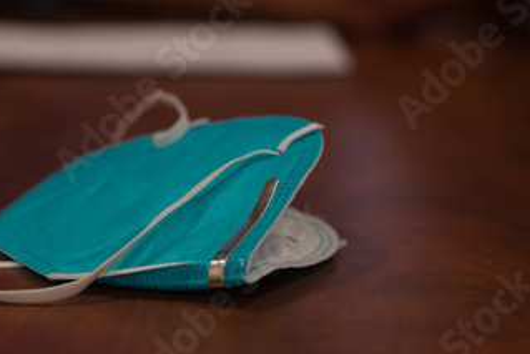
**Question:** Which is the far one, the white paper on table or the mask nose clip? Reply in plain English.
**Answer:** The white paper on table.

